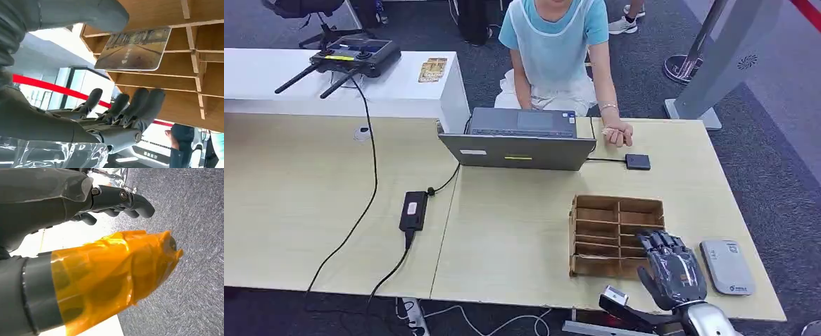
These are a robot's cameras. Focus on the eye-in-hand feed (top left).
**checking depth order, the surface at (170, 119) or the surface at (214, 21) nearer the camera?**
Closer: the surface at (214, 21)

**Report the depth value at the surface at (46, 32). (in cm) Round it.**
Maybe 33 cm.

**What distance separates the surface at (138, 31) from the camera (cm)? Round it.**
Somewhere near 12 cm.

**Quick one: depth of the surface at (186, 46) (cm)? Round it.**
Close to 13 cm.

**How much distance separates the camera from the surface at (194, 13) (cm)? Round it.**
The surface at (194, 13) sits about 10 cm away.

